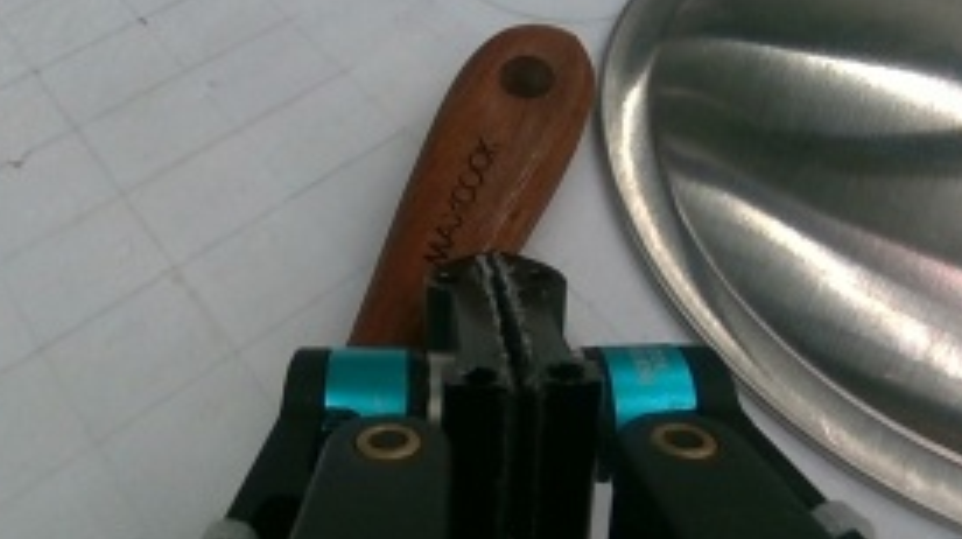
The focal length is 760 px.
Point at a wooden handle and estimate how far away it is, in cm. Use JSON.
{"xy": [515, 110], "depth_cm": 12.2}
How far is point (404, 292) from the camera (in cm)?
10.1
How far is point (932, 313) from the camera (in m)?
0.113
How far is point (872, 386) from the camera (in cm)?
10.9
